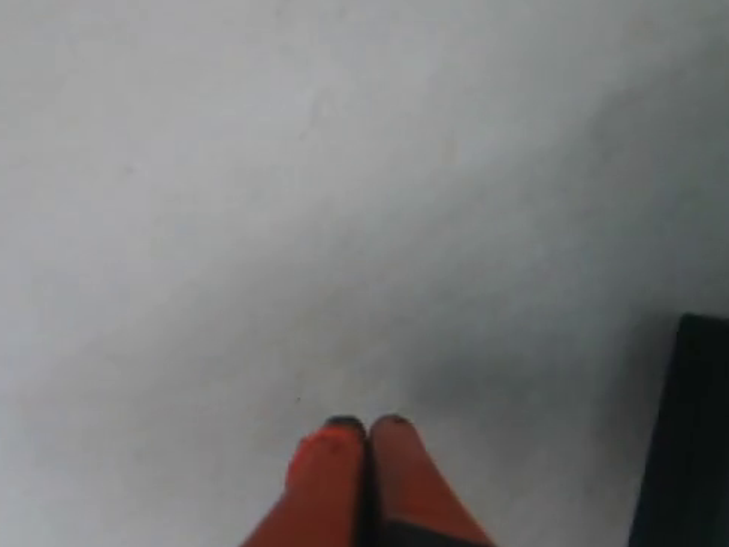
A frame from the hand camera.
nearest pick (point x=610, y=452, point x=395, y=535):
point x=395, y=535
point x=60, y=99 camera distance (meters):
0.14
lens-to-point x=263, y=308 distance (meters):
0.15
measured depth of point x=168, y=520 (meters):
0.15
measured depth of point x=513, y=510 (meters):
0.16
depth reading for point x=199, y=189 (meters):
0.15
